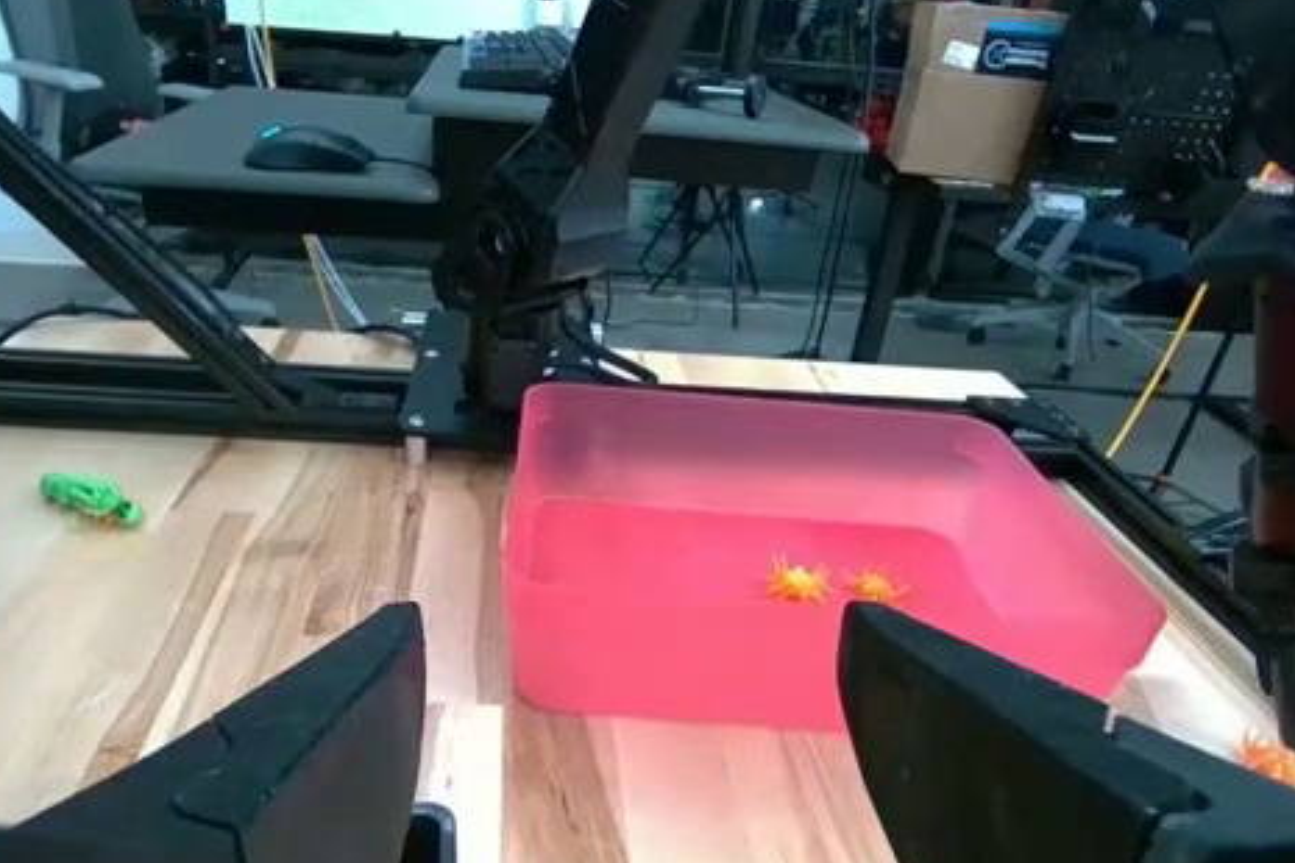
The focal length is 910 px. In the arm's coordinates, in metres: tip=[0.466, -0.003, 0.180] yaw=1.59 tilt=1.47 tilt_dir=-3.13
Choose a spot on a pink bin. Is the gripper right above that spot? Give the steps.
Pink bin: at (683, 485)
Going straight down, the gripper lands: below the image
Gap right in the image ≈ 0.071 m
Gap up in the image ≈ 0.375 m
Image right, in the arm's axes = (cos(yaw), sin(yaw)) = (cos(1.59), sin(1.59)) = (-0.019, 1.000)
Image up, in the arm's axes = (-sin(yaw), cos(yaw)) = (-1.000, -0.019)
Move = gap right × image right + gap up × image up = 0.071 × (-0.019, 1.000) + 0.375 × (-1.000, -0.019) = (-0.376, 0.064) m
New position = tip + move = (0.466, -0.003) + (-0.376, 0.064) = (0.090, 0.061) m
Length of the move = √((-0.376)² + 0.064²) = 0.381 m
Lined up (within 0.02 m)? 0.381 ≥ 0.02, so no
